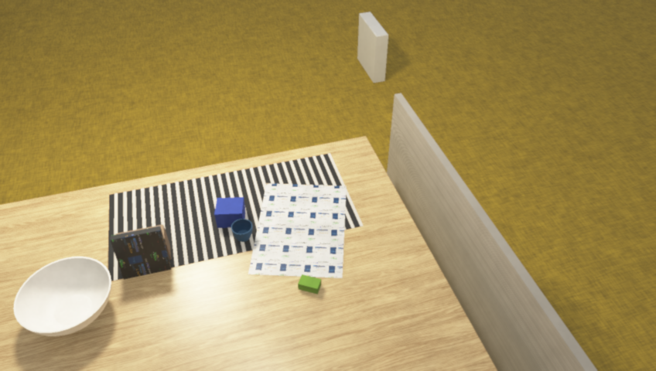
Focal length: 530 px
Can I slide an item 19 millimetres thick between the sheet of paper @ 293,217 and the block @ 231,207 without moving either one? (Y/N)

Y

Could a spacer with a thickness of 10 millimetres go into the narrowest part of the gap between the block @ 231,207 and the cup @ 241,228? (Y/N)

N

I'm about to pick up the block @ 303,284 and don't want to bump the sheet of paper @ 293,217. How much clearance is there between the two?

9 millimetres

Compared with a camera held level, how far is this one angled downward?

43 deg

